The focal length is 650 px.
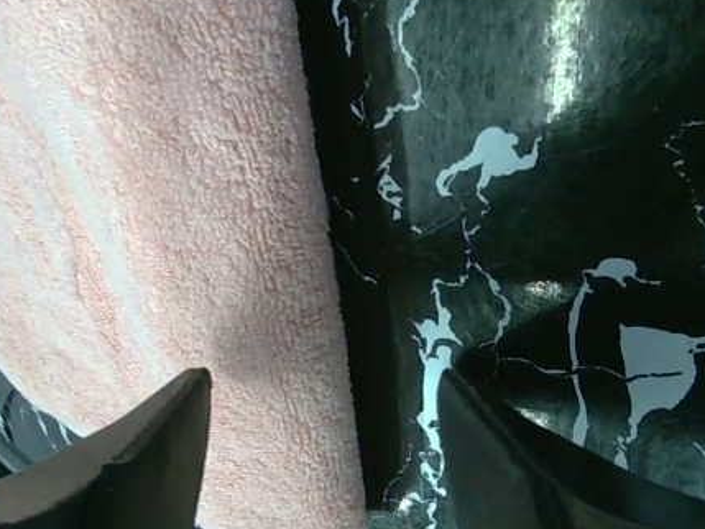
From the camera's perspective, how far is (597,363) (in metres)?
0.12

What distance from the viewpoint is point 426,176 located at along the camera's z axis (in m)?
0.13

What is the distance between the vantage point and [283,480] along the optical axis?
16.7cm

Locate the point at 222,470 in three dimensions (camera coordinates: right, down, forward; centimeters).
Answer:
(-3.7, 5.8, 17.8)

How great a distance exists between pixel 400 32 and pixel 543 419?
0.278 feet

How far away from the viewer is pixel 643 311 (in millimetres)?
114

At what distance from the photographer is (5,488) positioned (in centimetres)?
7.8

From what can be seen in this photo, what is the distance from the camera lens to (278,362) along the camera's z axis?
0.483ft

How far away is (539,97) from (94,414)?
200 mm

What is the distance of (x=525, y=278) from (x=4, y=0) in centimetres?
12.5

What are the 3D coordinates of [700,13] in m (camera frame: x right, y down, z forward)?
(0.048, -0.034, 0.091)

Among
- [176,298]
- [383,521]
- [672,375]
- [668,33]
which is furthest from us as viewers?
[383,521]

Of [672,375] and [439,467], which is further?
[439,467]

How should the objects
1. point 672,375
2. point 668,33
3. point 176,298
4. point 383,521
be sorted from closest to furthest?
point 668,33 < point 672,375 < point 176,298 < point 383,521

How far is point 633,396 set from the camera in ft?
0.40

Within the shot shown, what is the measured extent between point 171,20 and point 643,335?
104mm

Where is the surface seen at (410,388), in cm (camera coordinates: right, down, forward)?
(1.4, 3.1, 16.1)

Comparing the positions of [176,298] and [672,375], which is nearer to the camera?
[672,375]

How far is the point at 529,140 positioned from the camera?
0.375ft

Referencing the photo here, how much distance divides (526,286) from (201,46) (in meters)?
0.08

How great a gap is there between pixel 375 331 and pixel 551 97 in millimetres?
73

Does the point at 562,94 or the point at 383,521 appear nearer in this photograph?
the point at 562,94

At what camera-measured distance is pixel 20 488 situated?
7.8 centimetres
